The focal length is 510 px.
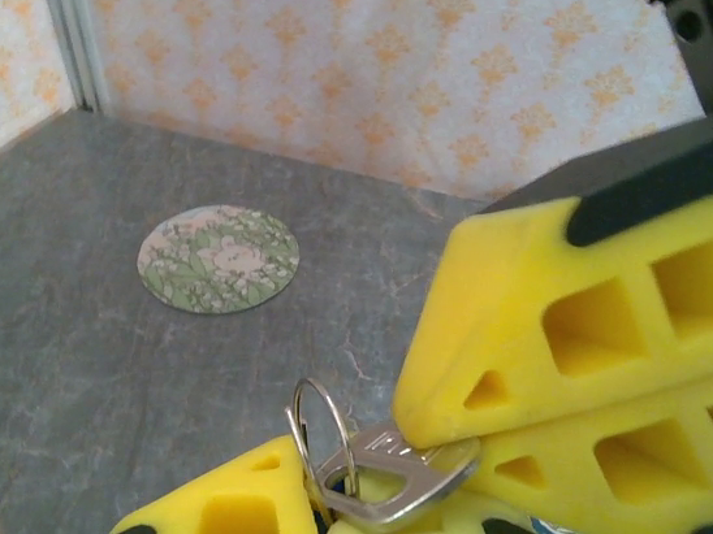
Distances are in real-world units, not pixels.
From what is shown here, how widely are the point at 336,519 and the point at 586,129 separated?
73.5 centimetres

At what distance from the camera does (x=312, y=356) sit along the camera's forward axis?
49.2 cm

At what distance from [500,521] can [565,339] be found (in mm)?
25

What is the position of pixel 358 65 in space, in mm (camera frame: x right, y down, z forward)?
(2, -280, 714)

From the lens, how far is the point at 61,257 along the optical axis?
546 millimetres

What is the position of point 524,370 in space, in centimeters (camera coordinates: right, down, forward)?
(2.1, 1.3, 6.4)

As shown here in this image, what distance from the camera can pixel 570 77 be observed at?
66.1 centimetres

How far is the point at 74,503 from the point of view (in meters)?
0.365

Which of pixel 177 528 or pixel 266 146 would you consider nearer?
pixel 177 528

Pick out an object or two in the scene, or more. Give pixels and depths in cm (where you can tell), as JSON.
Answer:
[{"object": "papered back wall", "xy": [348, 65], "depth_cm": 71.7}, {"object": "worktop", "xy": [34, 348], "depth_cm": 45.7}, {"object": "round patterned disc", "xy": [217, 259], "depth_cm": 57.0}, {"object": "keyring", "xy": [320, 416]}]

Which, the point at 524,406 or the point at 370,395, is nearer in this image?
the point at 524,406

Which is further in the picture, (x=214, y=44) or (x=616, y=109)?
(x=214, y=44)

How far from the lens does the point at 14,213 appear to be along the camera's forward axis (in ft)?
1.940

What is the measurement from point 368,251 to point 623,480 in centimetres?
55.1

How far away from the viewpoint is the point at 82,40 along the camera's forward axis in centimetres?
76.8

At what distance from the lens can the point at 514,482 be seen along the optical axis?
68 mm

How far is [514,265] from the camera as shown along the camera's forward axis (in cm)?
6.2
